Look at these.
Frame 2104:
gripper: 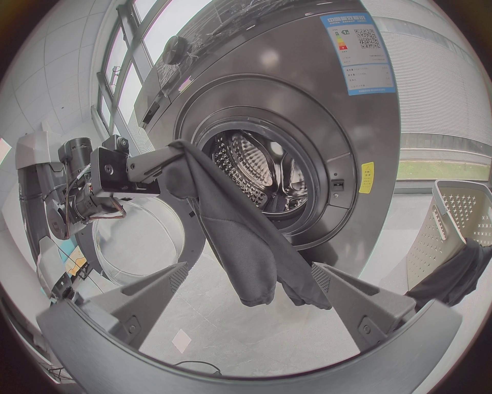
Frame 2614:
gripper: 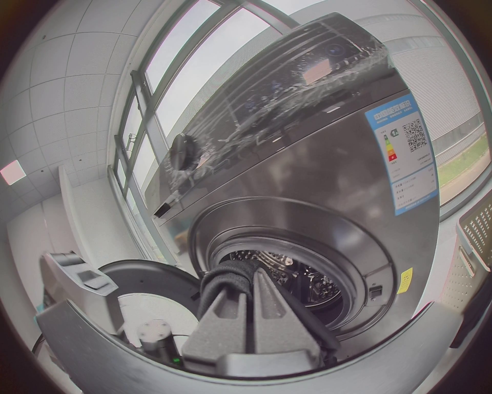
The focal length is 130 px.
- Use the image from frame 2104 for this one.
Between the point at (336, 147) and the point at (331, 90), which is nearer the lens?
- That's the point at (331, 90).
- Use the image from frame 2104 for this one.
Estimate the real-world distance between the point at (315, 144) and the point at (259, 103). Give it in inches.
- Roughly 4.3 in in a straight line.
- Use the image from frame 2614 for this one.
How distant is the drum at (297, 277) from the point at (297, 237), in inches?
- My estimate is 18.3 in.
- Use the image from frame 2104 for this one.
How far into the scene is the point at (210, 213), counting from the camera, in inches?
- About 5.2 in from the camera.
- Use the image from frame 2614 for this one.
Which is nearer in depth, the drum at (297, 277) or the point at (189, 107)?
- The drum at (297, 277) is nearer.
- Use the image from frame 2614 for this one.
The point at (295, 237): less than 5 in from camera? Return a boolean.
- false
